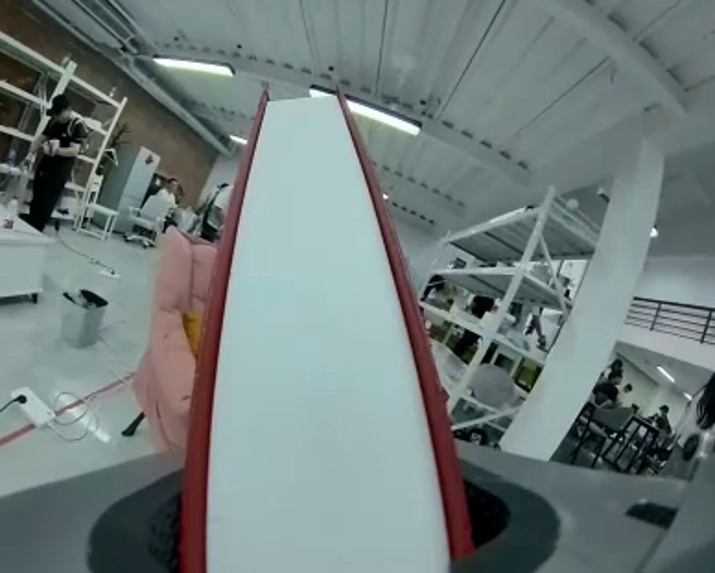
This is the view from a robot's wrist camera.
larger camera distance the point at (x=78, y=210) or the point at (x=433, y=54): the point at (x=78, y=210)
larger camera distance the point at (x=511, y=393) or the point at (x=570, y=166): the point at (x=570, y=166)
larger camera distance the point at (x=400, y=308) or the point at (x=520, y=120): the point at (x=520, y=120)
